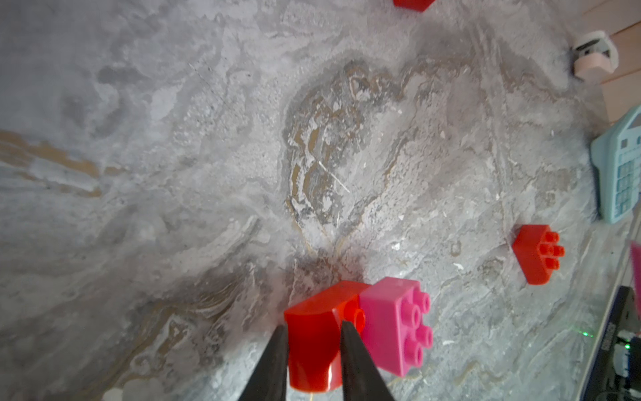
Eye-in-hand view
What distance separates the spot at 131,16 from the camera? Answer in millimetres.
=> 95
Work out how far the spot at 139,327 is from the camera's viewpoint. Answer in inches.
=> 3.6
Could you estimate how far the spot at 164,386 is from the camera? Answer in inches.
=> 3.7
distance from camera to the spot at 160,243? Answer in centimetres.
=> 9.5
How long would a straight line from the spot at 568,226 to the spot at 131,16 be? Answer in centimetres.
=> 42.6
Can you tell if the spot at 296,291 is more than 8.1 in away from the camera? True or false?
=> false
